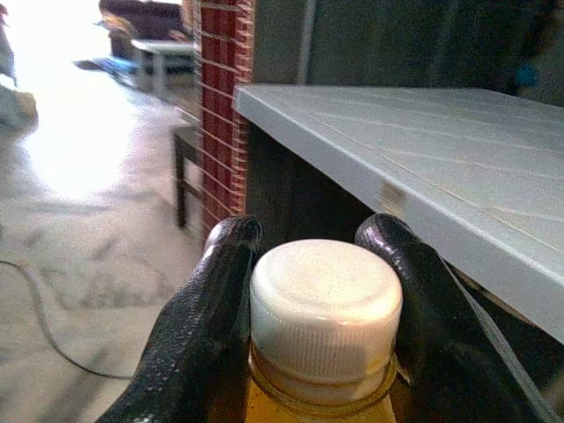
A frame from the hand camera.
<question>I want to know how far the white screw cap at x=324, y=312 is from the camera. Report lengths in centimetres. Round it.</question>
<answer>6 centimetres</answer>
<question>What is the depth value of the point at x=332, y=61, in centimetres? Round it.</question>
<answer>67 centimetres</answer>
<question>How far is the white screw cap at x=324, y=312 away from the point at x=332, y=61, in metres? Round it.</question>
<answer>0.68 metres</answer>
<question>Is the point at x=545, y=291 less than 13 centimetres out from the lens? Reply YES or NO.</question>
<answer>NO</answer>
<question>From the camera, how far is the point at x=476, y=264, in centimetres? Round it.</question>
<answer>27 centimetres</answer>
